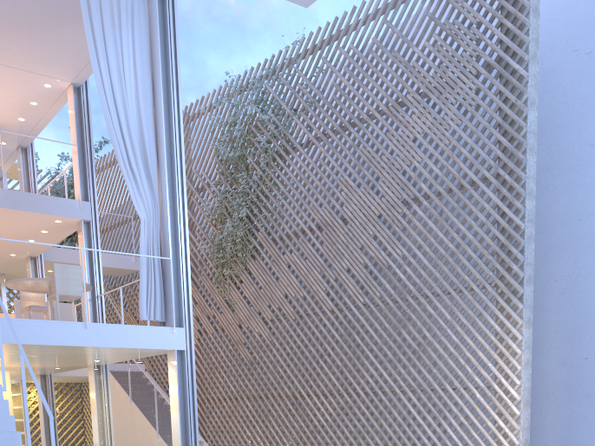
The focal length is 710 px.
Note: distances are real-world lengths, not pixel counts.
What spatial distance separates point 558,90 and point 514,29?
3.59ft

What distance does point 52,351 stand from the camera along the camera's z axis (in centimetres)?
550

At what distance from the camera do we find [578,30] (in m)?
6.71

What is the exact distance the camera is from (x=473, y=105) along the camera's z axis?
6.07 metres

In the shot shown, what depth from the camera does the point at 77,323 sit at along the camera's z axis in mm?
5187

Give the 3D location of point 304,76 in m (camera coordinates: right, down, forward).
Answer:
(0.07, -1.23, 7.65)

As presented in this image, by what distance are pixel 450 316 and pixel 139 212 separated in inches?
98.0

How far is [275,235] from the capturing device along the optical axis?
7695 mm

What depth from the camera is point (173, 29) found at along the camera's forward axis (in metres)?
6.19

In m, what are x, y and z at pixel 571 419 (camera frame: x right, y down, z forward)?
(2.35, 1.55, 5.93)

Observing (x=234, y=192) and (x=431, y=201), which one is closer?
(x=431, y=201)

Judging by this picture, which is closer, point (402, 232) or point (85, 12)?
point (85, 12)

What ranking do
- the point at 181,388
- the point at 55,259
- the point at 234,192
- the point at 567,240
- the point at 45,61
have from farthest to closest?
the point at 55,259
the point at 234,192
the point at 45,61
the point at 567,240
the point at 181,388

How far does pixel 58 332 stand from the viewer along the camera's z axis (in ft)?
16.7

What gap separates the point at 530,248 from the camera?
5.62 metres

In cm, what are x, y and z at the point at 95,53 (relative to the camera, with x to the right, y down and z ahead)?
(-139, -106, 593)

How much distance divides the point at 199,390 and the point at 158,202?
322 cm

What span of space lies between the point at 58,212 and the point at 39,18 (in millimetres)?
1509

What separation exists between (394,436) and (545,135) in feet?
9.32

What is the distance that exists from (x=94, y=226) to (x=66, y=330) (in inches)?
95.0

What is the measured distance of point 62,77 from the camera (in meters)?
7.53

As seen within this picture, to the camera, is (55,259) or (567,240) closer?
(567,240)

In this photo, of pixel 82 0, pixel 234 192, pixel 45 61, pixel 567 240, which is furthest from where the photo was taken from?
pixel 234 192
